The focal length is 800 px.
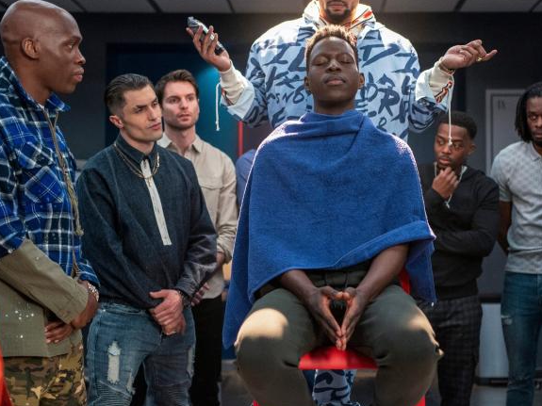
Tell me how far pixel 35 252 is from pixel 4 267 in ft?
0.26

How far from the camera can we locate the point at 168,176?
10.4ft

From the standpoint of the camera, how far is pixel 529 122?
382cm

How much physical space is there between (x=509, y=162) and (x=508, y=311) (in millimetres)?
746

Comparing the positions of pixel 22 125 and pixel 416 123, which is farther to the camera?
pixel 416 123

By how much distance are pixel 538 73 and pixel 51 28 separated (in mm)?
6619

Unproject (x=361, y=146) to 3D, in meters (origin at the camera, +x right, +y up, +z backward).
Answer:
(0.27, 0.17, -2.39)

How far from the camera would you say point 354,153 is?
2.38 meters

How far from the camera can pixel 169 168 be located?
10.5 ft

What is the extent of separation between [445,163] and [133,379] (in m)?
1.99

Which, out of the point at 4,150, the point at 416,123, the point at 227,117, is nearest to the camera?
the point at 4,150

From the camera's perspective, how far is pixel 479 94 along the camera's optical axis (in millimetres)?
7893

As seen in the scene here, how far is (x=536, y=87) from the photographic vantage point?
3.81m

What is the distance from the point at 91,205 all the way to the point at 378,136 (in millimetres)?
1152

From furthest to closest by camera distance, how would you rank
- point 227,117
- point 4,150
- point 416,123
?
point 227,117 → point 416,123 → point 4,150

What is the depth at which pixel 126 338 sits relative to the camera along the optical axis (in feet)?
9.63

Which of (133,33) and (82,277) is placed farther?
(133,33)

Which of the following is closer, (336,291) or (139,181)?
(336,291)

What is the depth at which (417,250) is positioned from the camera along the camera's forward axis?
2.37 metres

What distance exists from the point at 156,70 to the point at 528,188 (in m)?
5.12

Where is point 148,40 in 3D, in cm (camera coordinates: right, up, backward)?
(-123, 163, -810)

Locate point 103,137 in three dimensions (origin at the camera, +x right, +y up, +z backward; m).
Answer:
(-1.66, 0.66, -8.06)

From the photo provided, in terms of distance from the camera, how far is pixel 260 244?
2.35 m
